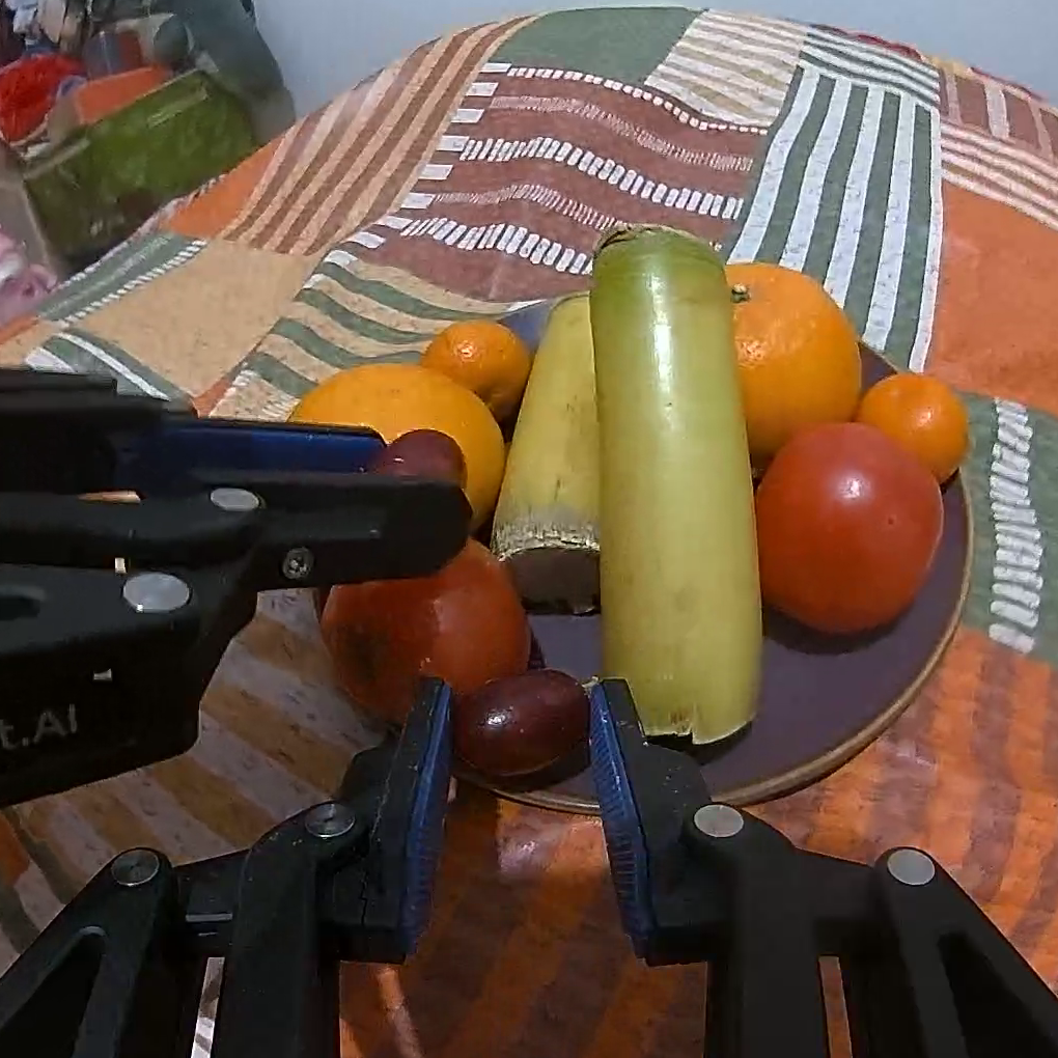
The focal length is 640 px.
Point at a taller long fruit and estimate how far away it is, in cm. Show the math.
Position in the image: (675, 478)
Opposite edges: (601, 487), (750, 481)
Span in the image = √((750 − 601)² + (487 − 481)²) = 149 px
Physical span ≈ 3.1 cm
Depth = focal length × physical span / span in the image = 640 × 3.1 / 149 = 13.3 cm
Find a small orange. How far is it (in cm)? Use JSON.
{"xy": [911, 408], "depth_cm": 14.3}
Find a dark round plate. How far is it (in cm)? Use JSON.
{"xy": [831, 693], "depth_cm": 12.8}
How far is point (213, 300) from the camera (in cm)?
31.4
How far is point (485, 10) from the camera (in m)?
0.912
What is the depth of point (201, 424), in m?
0.108
